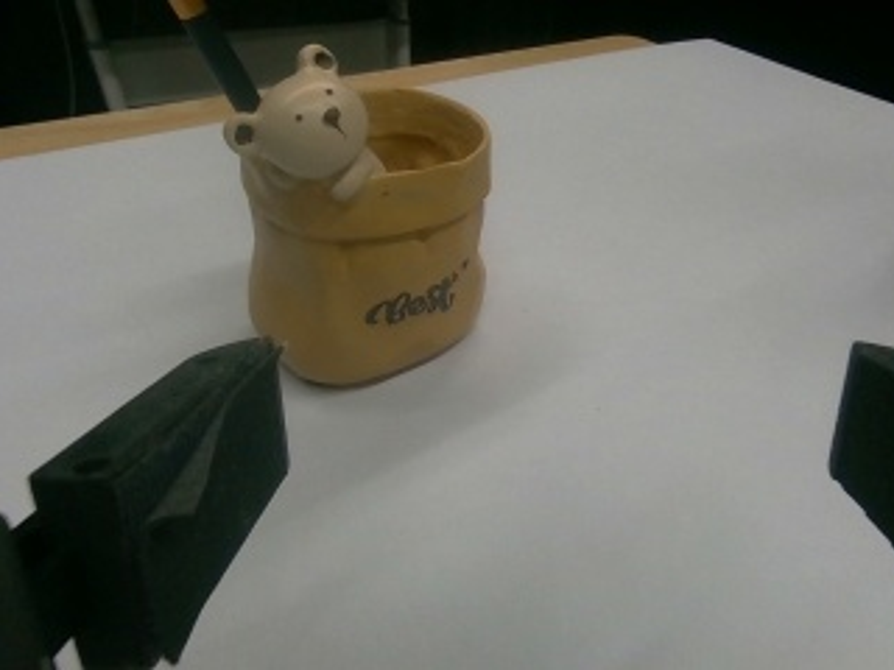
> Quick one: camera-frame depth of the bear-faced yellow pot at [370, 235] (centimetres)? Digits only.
17.4
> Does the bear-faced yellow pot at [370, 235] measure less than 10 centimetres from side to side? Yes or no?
yes
